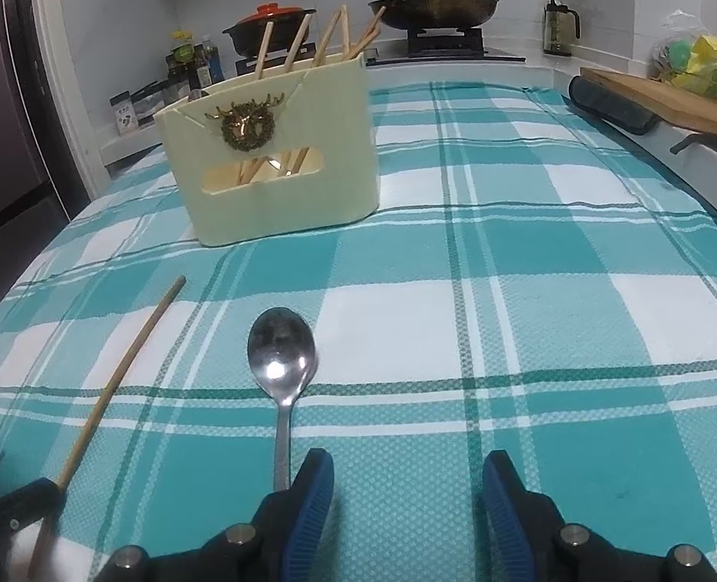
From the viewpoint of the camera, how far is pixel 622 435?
0.131 m

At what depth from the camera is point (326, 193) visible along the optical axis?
28.8 cm

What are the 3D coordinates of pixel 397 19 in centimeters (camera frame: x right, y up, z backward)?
(6.9, 66.7, -79.4)

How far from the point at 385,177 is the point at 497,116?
0.261 m

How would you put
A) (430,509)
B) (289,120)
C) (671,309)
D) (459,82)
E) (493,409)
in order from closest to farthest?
(430,509), (493,409), (671,309), (289,120), (459,82)

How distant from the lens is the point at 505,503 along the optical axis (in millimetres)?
86

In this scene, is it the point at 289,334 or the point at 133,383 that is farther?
the point at 133,383

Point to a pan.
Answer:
[431,4]

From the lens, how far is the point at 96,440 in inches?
7.03

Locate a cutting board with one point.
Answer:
(670, 95)

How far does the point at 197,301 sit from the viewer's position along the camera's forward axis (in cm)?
26.1

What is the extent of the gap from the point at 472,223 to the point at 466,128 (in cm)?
25.4

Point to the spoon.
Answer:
[283, 358]

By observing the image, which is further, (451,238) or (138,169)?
(138,169)

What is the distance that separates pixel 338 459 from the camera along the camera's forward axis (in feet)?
0.495

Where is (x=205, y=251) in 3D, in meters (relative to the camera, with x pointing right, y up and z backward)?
(-0.129, 0.036, -0.316)

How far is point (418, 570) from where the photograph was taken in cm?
10.9

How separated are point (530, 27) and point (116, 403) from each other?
4.616 feet

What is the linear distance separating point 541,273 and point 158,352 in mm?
242

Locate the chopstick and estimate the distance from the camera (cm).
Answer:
(105, 398), 20.2 cm

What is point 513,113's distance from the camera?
20.35 inches
